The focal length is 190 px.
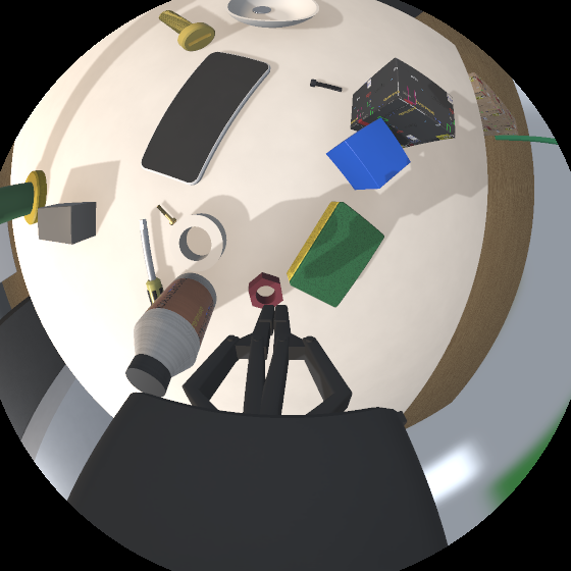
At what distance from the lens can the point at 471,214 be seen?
19.0cm

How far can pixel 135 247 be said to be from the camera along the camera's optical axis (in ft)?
0.54

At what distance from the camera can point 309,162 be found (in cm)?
15.4

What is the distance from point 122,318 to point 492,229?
99.52 inches

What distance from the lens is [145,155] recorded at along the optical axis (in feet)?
0.39

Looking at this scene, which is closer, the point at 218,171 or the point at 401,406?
the point at 218,171

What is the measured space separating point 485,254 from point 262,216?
226.1 centimetres

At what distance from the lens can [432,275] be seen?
0.740 ft

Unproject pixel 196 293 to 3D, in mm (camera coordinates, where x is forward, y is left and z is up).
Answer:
(159, 80, -7)

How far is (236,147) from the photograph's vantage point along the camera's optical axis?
14.0 cm

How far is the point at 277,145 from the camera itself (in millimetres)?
143

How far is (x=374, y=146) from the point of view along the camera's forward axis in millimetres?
111

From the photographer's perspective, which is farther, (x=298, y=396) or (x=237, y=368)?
(x=298, y=396)

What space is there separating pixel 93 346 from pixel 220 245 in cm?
33.5

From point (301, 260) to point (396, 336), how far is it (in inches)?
8.52

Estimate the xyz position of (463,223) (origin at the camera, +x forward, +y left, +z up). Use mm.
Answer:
(195, -278, 96)

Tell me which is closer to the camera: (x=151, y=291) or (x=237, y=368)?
(x=151, y=291)
